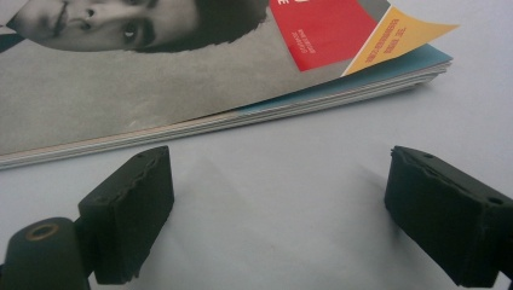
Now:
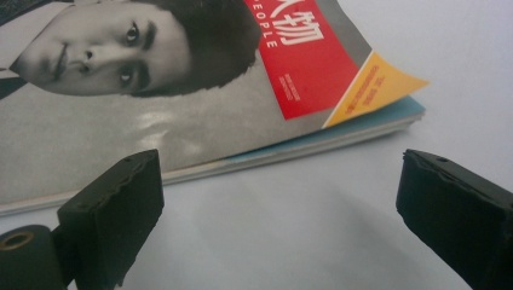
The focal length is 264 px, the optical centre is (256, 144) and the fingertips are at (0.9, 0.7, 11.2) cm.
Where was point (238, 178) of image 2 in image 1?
[251, 133]
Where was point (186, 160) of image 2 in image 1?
[195, 111]
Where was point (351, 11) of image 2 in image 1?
out of view
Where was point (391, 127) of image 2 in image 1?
[413, 79]
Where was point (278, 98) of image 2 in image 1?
[292, 51]
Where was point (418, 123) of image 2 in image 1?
[441, 76]
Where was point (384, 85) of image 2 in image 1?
[405, 35]
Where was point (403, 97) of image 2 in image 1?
[426, 47]
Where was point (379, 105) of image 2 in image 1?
[401, 52]
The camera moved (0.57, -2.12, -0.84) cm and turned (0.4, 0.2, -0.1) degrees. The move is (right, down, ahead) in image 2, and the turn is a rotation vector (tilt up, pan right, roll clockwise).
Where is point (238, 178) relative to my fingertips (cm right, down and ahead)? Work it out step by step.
In image 1: (251, 133)
Lens distortion: small
Corrected for the turn = (251, 133) rotated by (-0.4, -0.2, 0.1) degrees = (250, 135)
Disparity in y = 135 − 178 = -43 px
Pixels from centre = 135 − 144 = -9 px
Depth = (focal length × move down − pixels from centre × move ahead) ÷ disparity = (264 × (-2.12) − (-9) × (-0.84)) ÷ (-43) = (-559.68 − 7.56) ÷ (-43) = -567.24 ÷ (-43) = 13.2 cm
Right of the camera = (x − centre x) × depth ÷ focal length = (238 − 256) × 13.2 ÷ 264 = -0.9 cm
Down from the camera = (y − centre y) × depth ÷ focal length = (178 − 144) × 13.2 ÷ 264 = 1.7 cm
Offset = (right, down, depth) − fingertips = (-0.9, 1.7, 13.2) − (0.9, 0.7, 11.2) = (-1.8, 1.0, 2.0) cm
Between the fingers? no
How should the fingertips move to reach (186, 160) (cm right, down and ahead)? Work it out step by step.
In image 1: (195, 111)
Lens distortion: small
Corrected for the turn = (195, 111) rotated by (-0.4, -0.2, 0.1) degrees = (194, 113)
Disparity in y = 113 − 160 = -47 px
Pixels from centre = 113 − 144 = -31 px
Depth = (focal length × move down − pixels from centre × move ahead) ÷ disparity = (264 × (-2.12) − (-31) × (-0.84)) ÷ (-47) = (-559.68 − 26.04) ÷ (-47) = -585.72 ÷ (-47) = 12.5 cm
Right of the camera = (x − centre x) × depth ÷ focal length = (186 − 256) × 12.5 ÷ 264 = -3.3 cm
Down from the camera = (y − centre y) × depth ÷ focal length = (160 − 144) × 12.5 ÷ 264 = 0.8 cm
Offset = (right, down, depth) − fingertips = (-3.3, 0.8, 12.5) − (0.9, 0.7, 11.2) = (-4.2, 0.1, 1.3) cm
Between the fingers? maybe
